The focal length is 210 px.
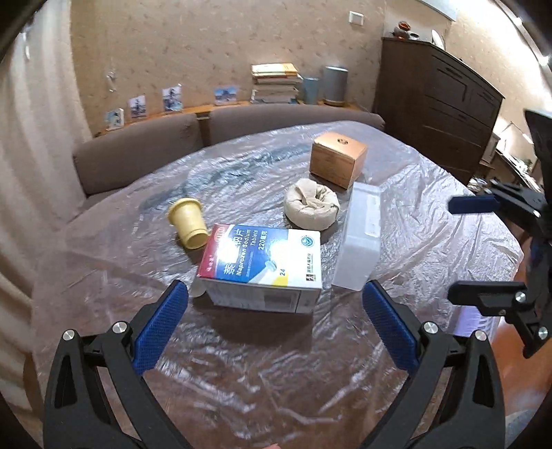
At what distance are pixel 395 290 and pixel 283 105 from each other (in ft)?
3.380

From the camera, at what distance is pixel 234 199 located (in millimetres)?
237

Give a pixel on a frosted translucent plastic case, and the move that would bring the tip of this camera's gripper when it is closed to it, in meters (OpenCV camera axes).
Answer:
(360, 238), offset (0.058, -0.026, 0.002)

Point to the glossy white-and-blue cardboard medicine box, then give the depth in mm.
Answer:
(263, 267), 126 mm

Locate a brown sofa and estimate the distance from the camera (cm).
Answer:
[137,151], 94.3 cm

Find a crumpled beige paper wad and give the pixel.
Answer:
[312,206]

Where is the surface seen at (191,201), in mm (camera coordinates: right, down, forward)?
(-78, -23, 191)

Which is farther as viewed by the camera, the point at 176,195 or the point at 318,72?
the point at 318,72

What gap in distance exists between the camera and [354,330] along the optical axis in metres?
0.138

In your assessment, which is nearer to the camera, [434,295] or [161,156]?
[434,295]

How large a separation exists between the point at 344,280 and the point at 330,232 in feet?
0.200

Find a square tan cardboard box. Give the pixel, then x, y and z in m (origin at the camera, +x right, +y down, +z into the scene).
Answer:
(338, 159), at (0.076, -0.078, 0.233)

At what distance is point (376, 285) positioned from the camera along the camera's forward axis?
0.096 meters

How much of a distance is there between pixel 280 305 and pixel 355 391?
8.5 cm

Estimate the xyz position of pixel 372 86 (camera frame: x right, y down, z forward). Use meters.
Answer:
(0.633, -0.888, 1.038)

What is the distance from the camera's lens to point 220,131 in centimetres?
96.4

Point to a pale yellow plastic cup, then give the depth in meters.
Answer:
(188, 223), 0.178 meters

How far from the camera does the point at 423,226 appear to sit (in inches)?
8.24

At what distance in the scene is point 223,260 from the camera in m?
0.129

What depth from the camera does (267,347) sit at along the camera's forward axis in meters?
0.131

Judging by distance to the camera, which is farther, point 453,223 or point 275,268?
point 453,223

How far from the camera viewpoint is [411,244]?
0.191 m

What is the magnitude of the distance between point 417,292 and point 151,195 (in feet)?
1.055
